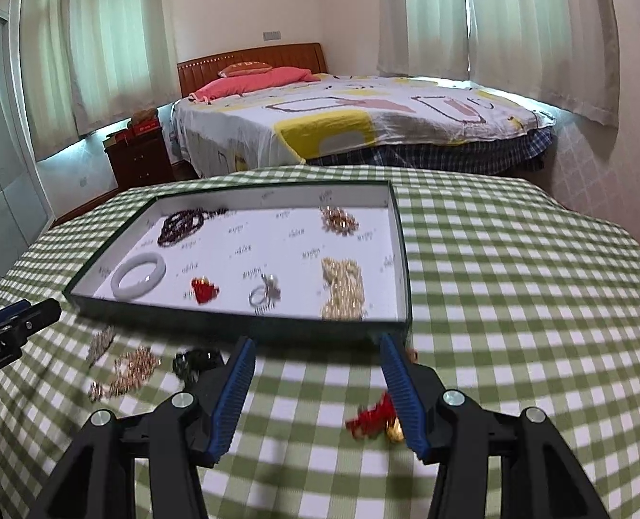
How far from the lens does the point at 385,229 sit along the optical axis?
30.4 centimetres

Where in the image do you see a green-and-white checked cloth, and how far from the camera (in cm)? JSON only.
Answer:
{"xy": [542, 301], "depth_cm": 20.3}

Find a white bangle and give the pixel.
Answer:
(138, 275)

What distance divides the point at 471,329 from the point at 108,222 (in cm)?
54.7

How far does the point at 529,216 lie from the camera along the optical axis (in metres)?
0.311

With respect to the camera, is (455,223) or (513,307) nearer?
(513,307)

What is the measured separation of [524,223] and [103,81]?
8.605 feet

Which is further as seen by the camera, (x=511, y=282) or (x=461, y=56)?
(x=461, y=56)

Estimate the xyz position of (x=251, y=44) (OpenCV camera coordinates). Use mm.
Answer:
(-604, -1948, 2067)

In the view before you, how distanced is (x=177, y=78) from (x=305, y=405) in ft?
8.261

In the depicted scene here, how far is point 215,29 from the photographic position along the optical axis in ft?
5.981

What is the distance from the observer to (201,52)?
6.168ft

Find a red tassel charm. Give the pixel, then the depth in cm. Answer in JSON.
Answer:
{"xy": [374, 418], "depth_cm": 14.3}

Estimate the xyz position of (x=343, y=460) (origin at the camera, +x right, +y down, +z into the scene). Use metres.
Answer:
(0.013, 0.109, 0.132)

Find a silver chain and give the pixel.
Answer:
(101, 344)

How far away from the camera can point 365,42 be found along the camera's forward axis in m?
1.882

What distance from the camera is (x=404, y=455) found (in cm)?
13.0

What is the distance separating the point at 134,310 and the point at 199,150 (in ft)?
3.876

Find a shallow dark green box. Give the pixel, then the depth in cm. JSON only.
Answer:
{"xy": [240, 322], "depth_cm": 18.4}

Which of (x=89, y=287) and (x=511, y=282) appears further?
(x=89, y=287)

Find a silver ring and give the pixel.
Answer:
[265, 294]

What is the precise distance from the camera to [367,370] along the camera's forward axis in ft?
0.585

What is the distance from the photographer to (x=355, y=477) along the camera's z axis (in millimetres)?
123
